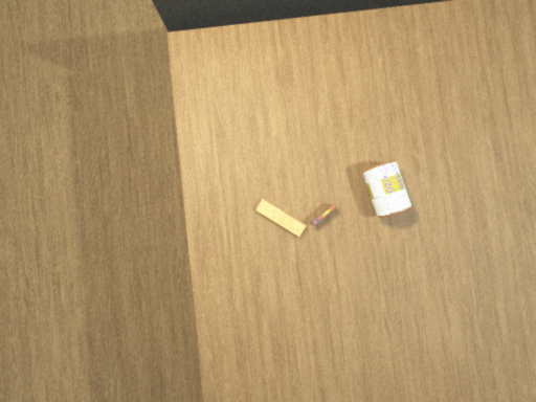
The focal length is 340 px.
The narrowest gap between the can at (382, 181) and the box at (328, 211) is 7.7 cm.
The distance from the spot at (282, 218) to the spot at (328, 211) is 10.3 cm.
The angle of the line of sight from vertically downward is 4°.
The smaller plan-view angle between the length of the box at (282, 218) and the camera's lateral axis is 32°.
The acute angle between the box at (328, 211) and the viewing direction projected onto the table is 52°.
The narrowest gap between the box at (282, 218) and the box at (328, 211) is 1.4 cm.
